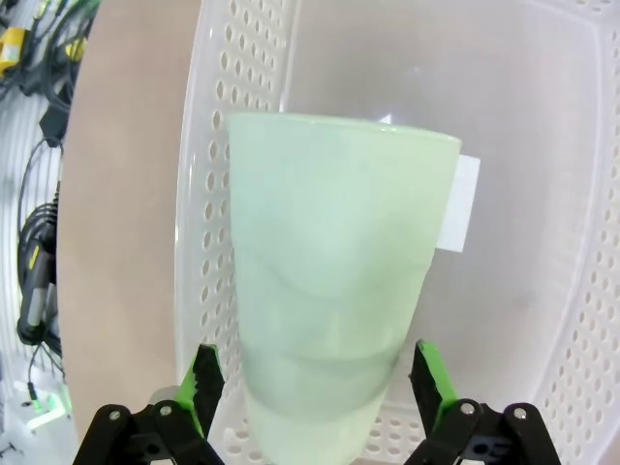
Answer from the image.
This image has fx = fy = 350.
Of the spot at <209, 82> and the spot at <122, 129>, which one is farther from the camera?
the spot at <122, 129>
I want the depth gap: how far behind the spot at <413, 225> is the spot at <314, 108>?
approx. 0.095 meters
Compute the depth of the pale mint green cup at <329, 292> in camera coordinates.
approx. 0.108 meters
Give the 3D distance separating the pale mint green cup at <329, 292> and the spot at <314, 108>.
approx. 0.131 meters
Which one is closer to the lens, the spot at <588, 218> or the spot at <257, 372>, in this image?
the spot at <257, 372>
